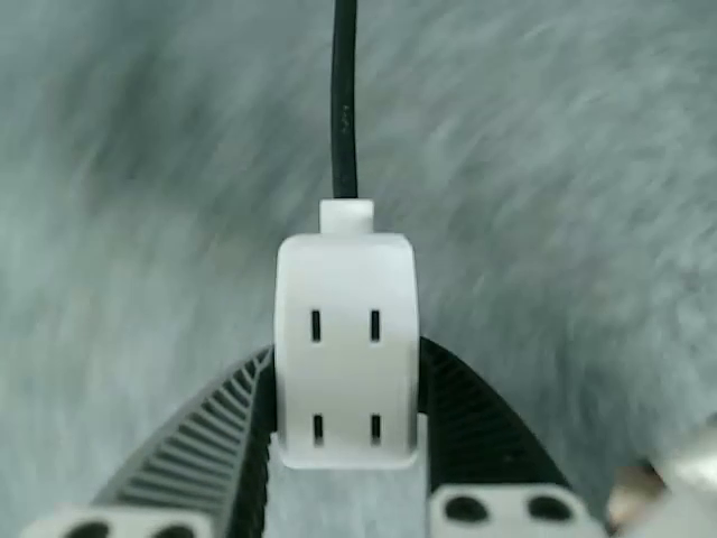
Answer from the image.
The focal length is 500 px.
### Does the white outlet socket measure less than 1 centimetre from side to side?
no

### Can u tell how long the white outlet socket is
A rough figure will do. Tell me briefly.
Measured end to end, the white outlet socket is approximately 6 centimetres.

